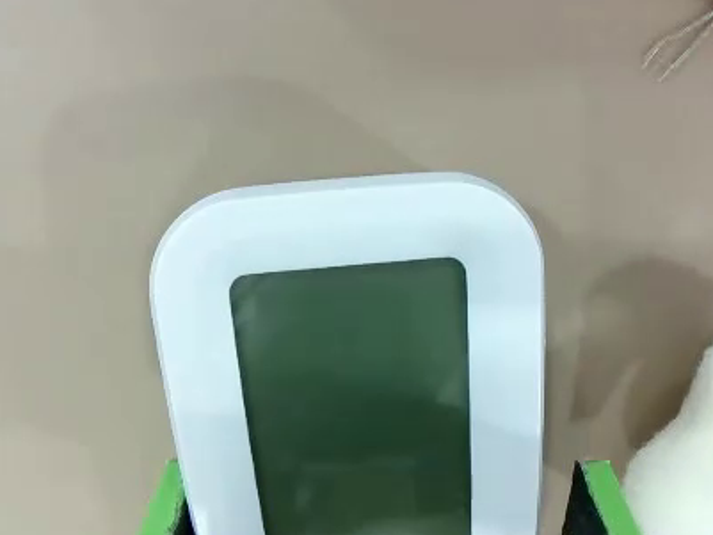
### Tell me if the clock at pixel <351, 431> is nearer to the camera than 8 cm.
no

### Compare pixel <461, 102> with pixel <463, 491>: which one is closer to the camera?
pixel <463, 491>

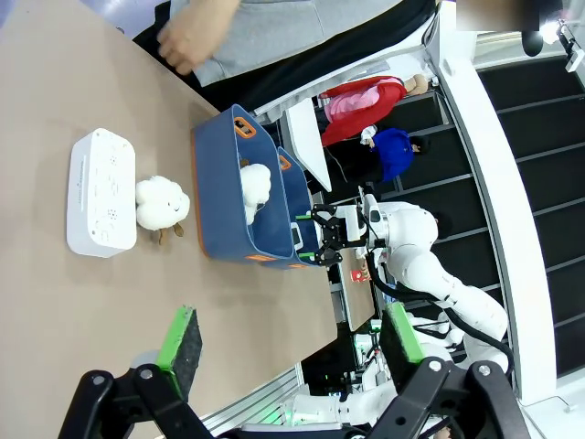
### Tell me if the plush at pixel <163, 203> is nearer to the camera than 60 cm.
yes

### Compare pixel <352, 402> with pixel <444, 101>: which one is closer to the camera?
pixel <352, 402>

